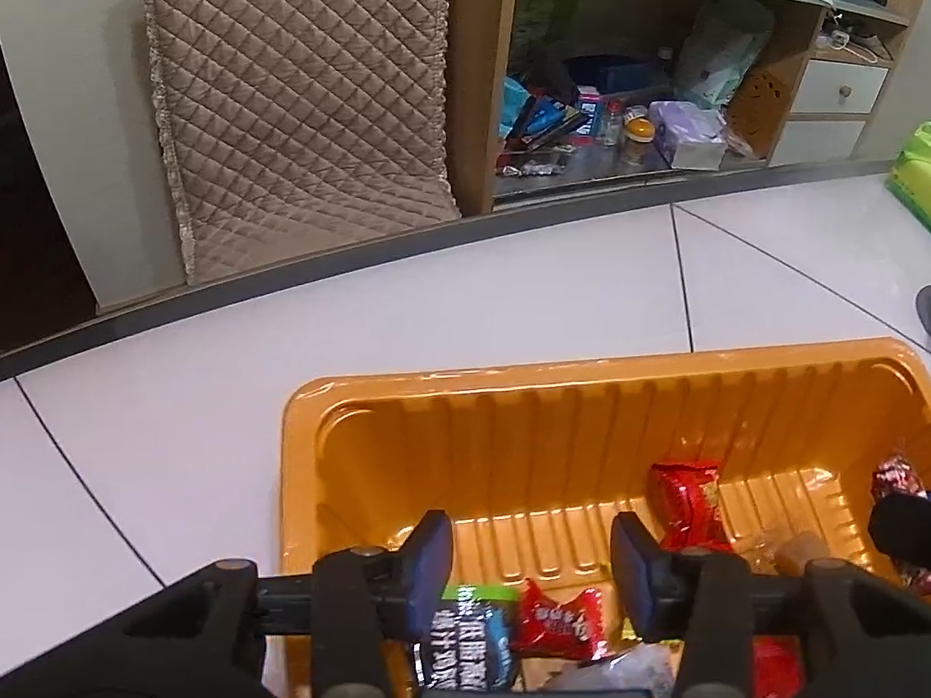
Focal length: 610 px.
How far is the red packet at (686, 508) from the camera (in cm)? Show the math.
Physical span ≈ 2.8 cm
Endpoints: (653, 515), (718, 503)
Apparent span = sqrt((718 - 653)^2 + (515 - 503)^2) = 66 px
Distance from the camera = focal length * physical span / apparent span = 610 * 2.8 / 66 = 25.9 cm
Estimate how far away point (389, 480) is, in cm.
22.6
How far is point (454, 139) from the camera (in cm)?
90.8
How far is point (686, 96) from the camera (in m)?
1.083
